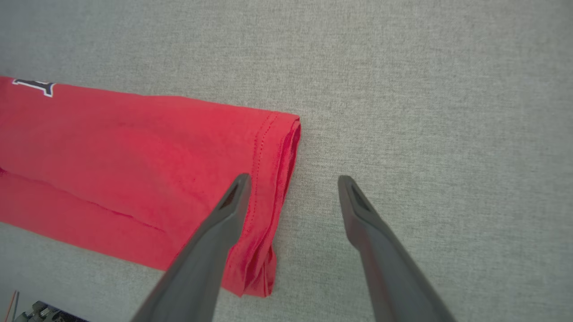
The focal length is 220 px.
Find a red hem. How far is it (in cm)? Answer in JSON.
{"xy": [268, 179], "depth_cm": 12.8}
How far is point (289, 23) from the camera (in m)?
0.167
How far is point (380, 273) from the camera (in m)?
0.063
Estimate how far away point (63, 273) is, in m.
0.183
